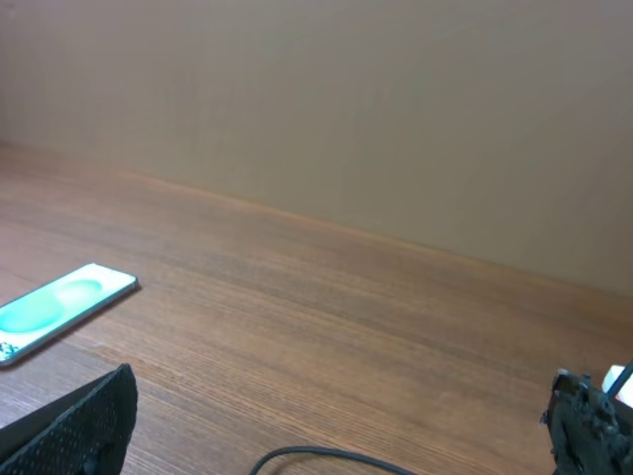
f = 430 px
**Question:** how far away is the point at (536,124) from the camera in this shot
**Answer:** 51.3 cm

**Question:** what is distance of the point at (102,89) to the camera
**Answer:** 75.1 cm

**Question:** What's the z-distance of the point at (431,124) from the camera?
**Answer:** 56.2 cm

